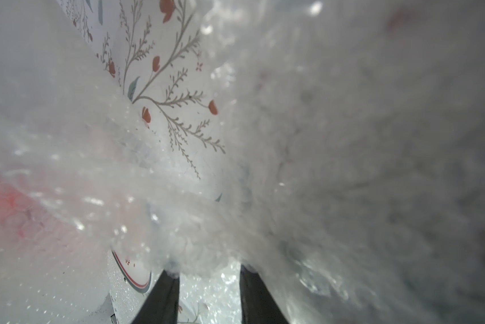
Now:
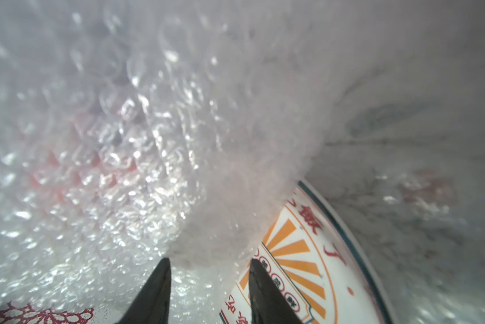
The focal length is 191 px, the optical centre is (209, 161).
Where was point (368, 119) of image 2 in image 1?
[130, 92]
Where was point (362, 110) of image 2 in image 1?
[128, 88]
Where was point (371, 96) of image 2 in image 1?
[128, 81]
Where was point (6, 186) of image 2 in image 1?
out of view
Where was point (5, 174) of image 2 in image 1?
out of view
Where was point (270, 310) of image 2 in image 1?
on the gripper
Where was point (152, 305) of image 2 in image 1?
on the gripper
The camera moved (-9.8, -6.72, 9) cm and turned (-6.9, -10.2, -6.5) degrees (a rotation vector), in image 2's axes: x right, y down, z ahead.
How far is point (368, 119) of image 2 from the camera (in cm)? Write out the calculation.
In image 1: (130, 92)
Lens distortion: small
Without the rotation = (130, 92) rotated by (6.9, 10.2, 6.5) degrees = (174, 62)
Shift in x = 174 - 368 = -194 px
Pixels from centre = 174 - 209 = -35 px
Depth = (focal length * move right - pixels from centre * move ahead) / shift = (191 * (-9.8) - (-35) * 9) / (-194) = (-1871.8 - (-315)) / (-194) = -1556.8 / (-194) = 8.0 cm
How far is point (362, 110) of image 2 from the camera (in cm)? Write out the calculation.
In image 1: (128, 88)
Lens distortion: small
Without the rotation = (128, 88) rotated by (6.9, 10.2, 6.5) degrees = (172, 58)
Shift in x = 172 - 362 = -190 px
Pixels from centre = 172 - 209 = -37 px
Depth = (focal length * move right - pixels from centre * move ahead) / shift = (191 * (-9.8) - (-37) * 9) / (-190) = (-1871.8 - (-333)) / (-190) = -1538.8 / (-190) = 8.1 cm
